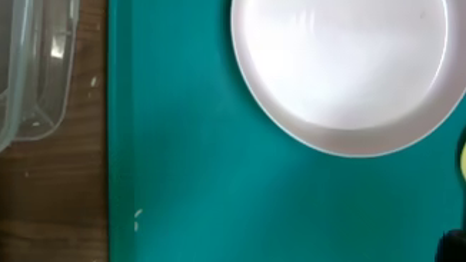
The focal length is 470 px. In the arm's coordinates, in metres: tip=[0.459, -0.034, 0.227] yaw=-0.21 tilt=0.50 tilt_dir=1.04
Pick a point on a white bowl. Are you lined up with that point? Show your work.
White bowl: pixel (355, 15)
Going straight down, the gripper lands at: (156, 138)
Gap right in the picture ~ 0.142 m
Gap up in the picture ~ 0.090 m
Picture right, in the arm's axes = (cos(yaw), sin(yaw)) = (cos(-0.21), sin(-0.21)) = (0.978, -0.208)
Picture up, in the arm's axes = (-sin(yaw), cos(yaw)) = (0.208, 0.978)
Move = gap right * picture right + gap up * picture up = 0.142 * (0.978, -0.208) + 0.090 * (0.208, 0.978) = (0.158, 0.058) m
Goal = tip + move = (0.459, -0.034) + (0.158, 0.058) = (0.617, 0.024) m
Length of the move = sqrt(0.158**2 + 0.058**2) = 0.168 m
Lined up (within 0.02 m)? 0.168 >= 0.02, so no
